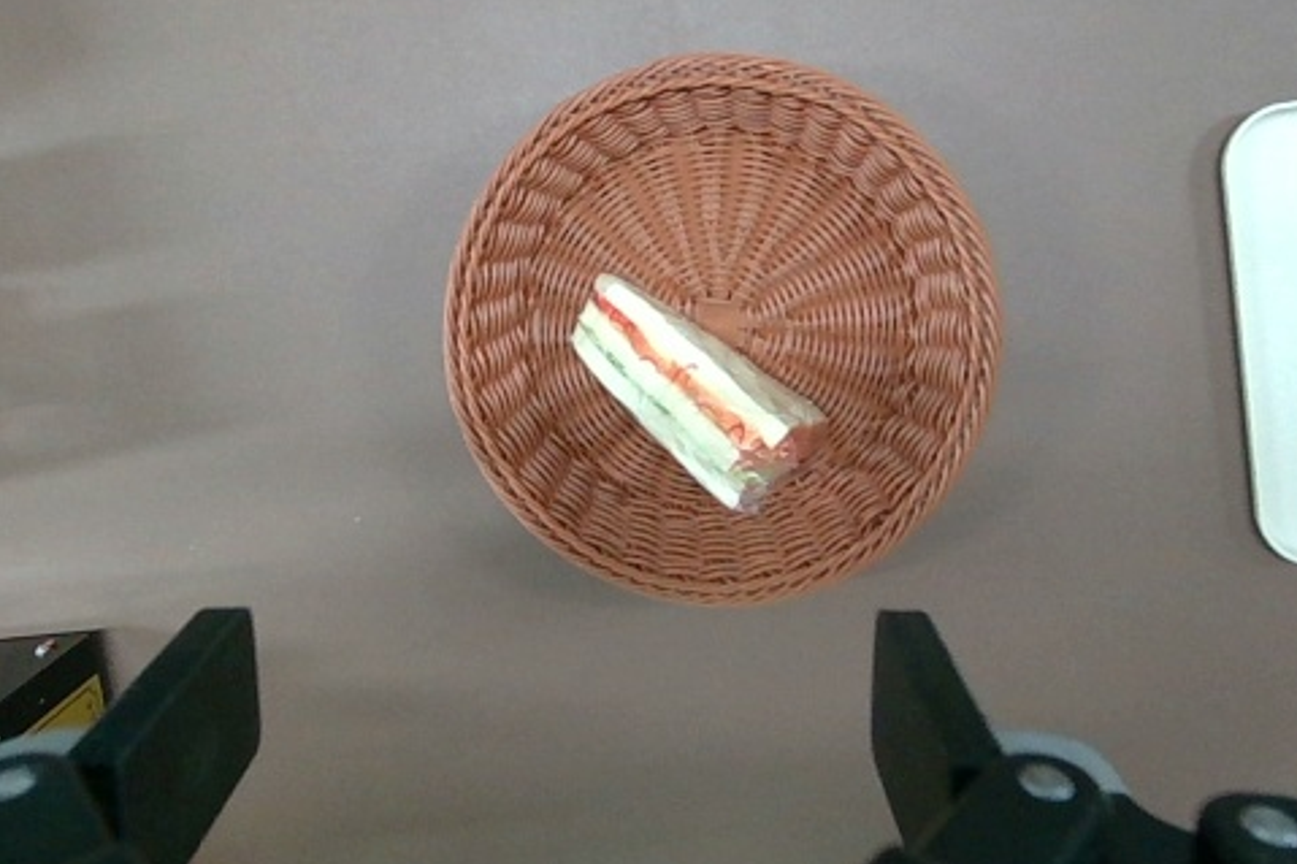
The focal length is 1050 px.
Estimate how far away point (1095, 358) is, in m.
0.599
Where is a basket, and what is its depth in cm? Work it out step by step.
Position in the image: (748, 188)
Edge pixels: (448, 329), (997, 329)
Apparent size = 997 - 448 = 549 px
Real size: about 28.9 cm
Depth = focal length * real size / apparent size = 1050 * 28.9 / 549 = 55.3 cm
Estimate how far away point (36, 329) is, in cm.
62.2
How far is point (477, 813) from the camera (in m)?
0.640
